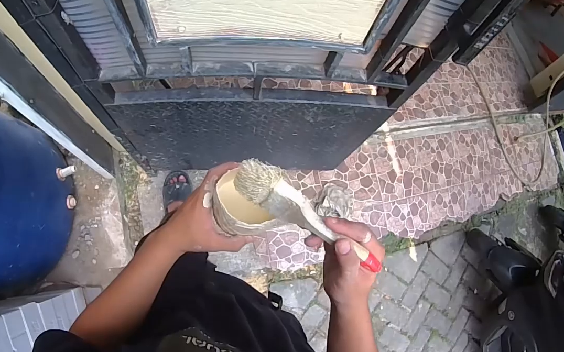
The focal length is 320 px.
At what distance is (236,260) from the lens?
138.6cm

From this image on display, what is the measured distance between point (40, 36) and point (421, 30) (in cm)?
71.6

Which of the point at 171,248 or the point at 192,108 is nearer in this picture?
the point at 171,248

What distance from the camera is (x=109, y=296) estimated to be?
0.360 m

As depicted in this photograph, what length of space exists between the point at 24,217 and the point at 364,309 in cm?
103.3

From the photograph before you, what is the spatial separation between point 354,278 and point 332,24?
1.375 ft

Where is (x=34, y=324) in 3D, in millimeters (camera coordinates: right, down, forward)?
(-790, 496, 741)

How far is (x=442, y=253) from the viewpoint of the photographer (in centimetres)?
160.6

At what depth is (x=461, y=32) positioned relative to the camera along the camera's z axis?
49.1cm

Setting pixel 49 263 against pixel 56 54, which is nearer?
pixel 56 54

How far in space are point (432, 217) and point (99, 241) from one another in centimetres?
165.5

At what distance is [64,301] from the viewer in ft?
3.218

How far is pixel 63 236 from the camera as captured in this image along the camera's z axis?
1.140 metres

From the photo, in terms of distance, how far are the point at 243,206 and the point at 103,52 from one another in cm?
44.4

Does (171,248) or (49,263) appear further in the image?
(49,263)

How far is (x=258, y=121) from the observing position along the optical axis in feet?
2.879

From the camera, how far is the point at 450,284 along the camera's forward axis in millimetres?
1560

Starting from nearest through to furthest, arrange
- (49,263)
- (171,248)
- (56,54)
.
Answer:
(171,248) → (56,54) → (49,263)

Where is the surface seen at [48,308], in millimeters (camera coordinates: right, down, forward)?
(-811, 477, 852)

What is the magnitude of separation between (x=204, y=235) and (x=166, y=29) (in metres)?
0.358

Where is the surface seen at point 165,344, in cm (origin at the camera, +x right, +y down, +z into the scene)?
(-9.3, 14.3, 23.2)

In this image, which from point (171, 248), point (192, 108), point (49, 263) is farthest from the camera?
point (49, 263)

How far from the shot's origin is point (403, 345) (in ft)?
4.791
